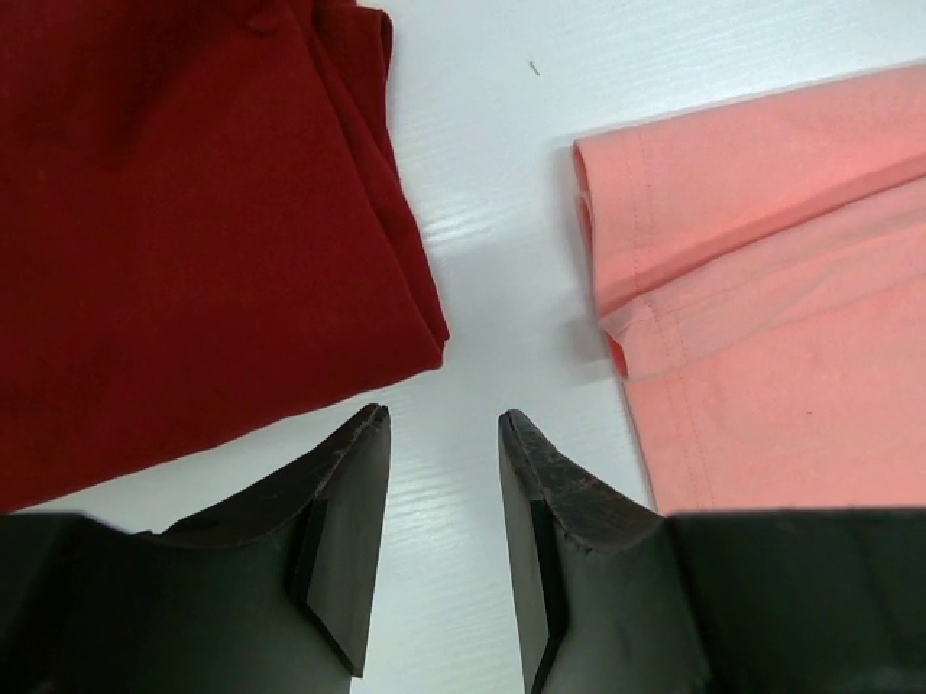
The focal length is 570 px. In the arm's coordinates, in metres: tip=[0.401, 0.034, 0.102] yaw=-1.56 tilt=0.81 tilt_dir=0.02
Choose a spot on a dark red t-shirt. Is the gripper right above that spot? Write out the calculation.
Dark red t-shirt: pixel (188, 217)
Spot straight below the gripper: (454, 377)
Gap right in the image ≈ -0.093 m
Gap up in the image ≈ 0.061 m
Image right, in the arm's axes = (cos(yaw), sin(yaw)) = (cos(-1.56), sin(-1.56)) = (0.011, -1.000)
Image up, in the arm's axes = (-sin(yaw), cos(yaw)) = (1.000, 0.011)
Move = gap right × image right + gap up × image up = -0.093 × (0.011, -1.000) + 0.061 × (1.000, 0.011) = (0.060, 0.094) m
New position = tip + move = (0.401, 0.034) + (0.060, 0.094) = (0.461, 0.128) m
Length of the move = √(0.060² + 0.094²) = 0.112 m
Lined up (within 0.02 m)? 0.112 ≥ 0.02, so no
